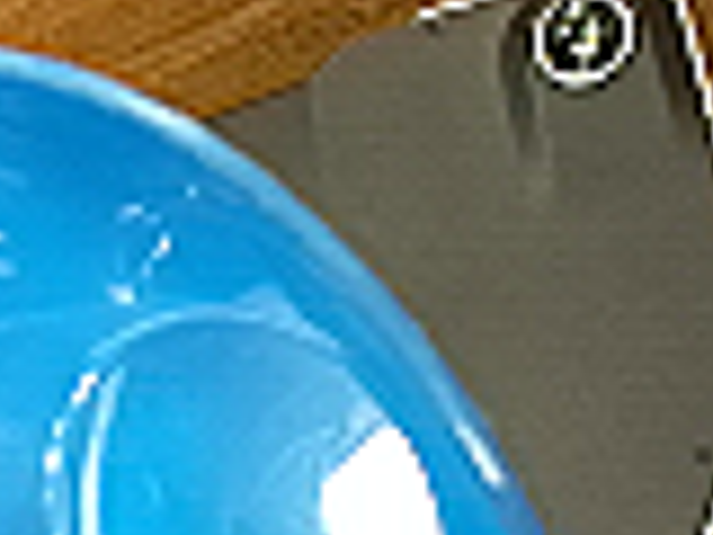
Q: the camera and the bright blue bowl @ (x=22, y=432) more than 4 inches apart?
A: yes
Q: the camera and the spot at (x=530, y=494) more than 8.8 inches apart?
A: yes
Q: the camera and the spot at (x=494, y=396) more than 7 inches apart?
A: yes
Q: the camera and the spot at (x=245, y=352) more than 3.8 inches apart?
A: yes
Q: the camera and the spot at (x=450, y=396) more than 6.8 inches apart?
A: no
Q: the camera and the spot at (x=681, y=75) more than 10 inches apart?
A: yes
